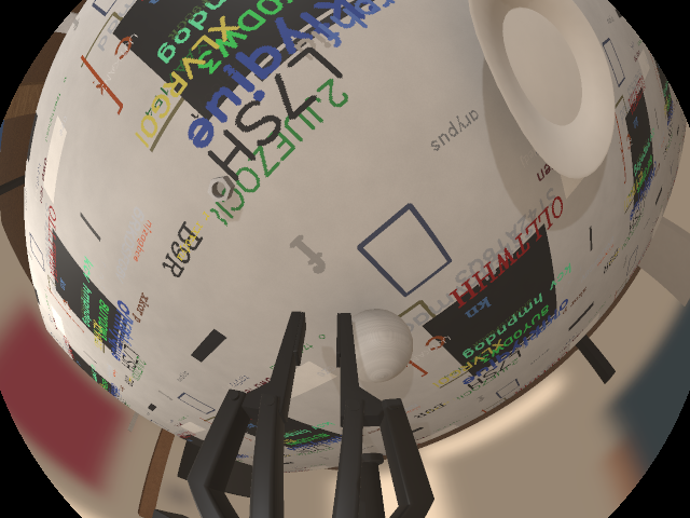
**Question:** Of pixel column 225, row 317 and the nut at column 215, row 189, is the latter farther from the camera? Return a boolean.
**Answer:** False

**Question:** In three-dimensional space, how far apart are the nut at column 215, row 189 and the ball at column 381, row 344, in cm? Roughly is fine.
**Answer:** It's about 13 cm.

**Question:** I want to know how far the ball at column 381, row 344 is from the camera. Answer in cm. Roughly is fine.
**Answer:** Close to 12 cm.

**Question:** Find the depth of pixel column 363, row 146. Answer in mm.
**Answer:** It's about 108 mm away.

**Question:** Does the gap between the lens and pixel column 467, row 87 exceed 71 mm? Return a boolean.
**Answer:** True

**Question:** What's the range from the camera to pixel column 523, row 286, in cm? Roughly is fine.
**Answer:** The depth is 16 cm.

